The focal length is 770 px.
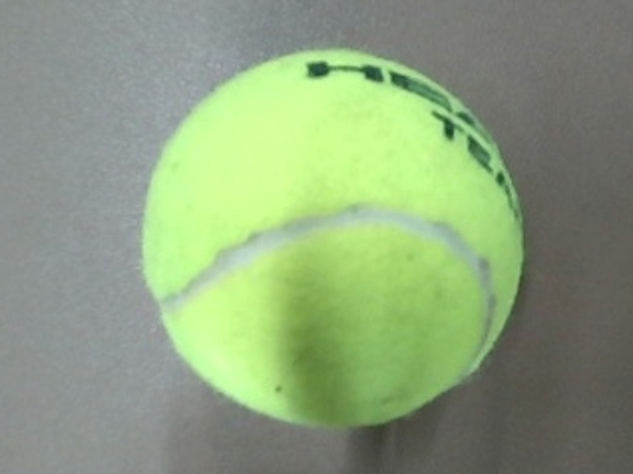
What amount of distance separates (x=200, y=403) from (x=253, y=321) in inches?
2.34

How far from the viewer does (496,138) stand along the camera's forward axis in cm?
15.9

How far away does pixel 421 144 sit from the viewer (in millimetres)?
112

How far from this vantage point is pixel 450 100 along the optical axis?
12.3 centimetres

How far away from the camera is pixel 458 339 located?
0.121 m

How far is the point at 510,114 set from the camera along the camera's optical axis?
0.520 ft

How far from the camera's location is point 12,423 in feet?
0.562

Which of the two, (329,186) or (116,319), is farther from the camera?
(116,319)

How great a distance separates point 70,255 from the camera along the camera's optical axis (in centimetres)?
16.8

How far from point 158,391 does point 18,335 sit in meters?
0.032

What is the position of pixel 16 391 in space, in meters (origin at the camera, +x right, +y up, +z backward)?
(-0.064, -0.033, -0.171)

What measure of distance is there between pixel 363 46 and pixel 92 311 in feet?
0.261

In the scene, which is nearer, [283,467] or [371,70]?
[371,70]

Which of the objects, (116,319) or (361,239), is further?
(116,319)

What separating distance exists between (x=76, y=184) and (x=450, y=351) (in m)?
0.089

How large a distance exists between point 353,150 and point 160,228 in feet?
0.110

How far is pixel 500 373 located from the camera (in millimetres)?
162

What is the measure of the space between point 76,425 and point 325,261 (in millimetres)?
88

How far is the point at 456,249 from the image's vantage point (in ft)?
0.376

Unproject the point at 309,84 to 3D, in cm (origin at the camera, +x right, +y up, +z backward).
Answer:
(-0.1, 2.2, -11.4)

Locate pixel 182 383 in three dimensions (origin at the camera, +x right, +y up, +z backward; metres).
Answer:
(-0.028, -0.031, -0.168)
